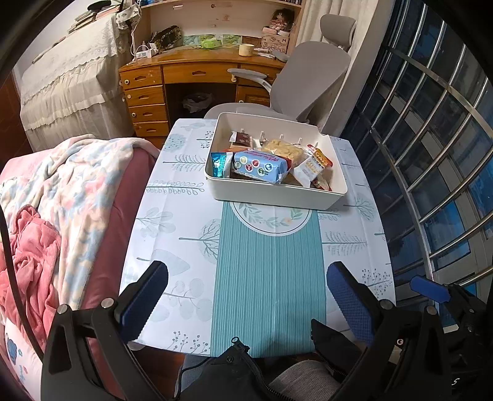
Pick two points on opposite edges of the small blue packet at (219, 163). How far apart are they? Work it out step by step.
Actual span: about 5.6 cm
Edges: (217, 178), (222, 152)
Span in pixels = sqrt((222 - 217)^2 + (178 - 152)^2) = 26 px
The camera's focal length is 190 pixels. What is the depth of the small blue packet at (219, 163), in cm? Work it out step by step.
Depth = focal length * actual span / span in pixels = 190 * 5.6 / 26 = 40.9 cm
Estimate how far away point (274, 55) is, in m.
0.96
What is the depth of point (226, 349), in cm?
28.1
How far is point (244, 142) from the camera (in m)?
0.49
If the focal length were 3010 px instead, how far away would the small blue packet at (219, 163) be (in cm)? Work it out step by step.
Depth = focal length * actual span / span in pixels = 3010 * 5.6 / 26 = 648.3 cm
